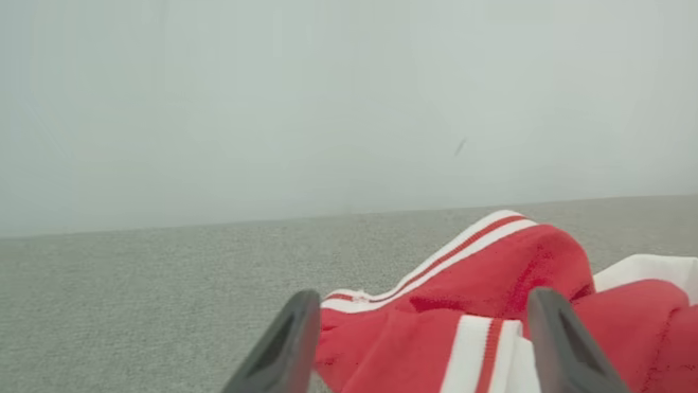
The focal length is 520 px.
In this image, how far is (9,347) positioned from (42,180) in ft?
0.968

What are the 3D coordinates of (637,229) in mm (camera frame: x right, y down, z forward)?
(221, 23, 367)

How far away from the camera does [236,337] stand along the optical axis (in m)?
0.252

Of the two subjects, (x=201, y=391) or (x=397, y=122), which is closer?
(x=201, y=391)

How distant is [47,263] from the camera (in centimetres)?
32.9

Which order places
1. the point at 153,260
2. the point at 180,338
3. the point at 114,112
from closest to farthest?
the point at 180,338 < the point at 153,260 < the point at 114,112

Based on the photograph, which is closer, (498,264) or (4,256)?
(498,264)

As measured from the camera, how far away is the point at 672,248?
337 mm

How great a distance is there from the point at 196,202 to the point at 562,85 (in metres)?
0.403

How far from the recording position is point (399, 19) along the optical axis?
0.503 meters

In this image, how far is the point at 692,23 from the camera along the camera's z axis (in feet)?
1.775

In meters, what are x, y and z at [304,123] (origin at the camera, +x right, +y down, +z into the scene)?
(-0.041, -0.069, 0.526)

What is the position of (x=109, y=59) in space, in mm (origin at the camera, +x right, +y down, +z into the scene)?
(-201, -113, 482)

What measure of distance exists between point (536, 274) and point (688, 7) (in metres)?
0.521

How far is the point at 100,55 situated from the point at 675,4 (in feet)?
1.843

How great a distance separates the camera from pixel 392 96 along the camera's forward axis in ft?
1.735

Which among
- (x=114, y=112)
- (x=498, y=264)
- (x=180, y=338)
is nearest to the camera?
(x=498, y=264)

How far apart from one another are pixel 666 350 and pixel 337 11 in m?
0.422

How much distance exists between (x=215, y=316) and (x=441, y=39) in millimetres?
362

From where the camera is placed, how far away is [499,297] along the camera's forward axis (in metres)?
0.171

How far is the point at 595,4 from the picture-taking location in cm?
52.1

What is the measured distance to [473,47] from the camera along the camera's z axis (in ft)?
1.710

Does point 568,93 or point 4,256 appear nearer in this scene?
point 4,256
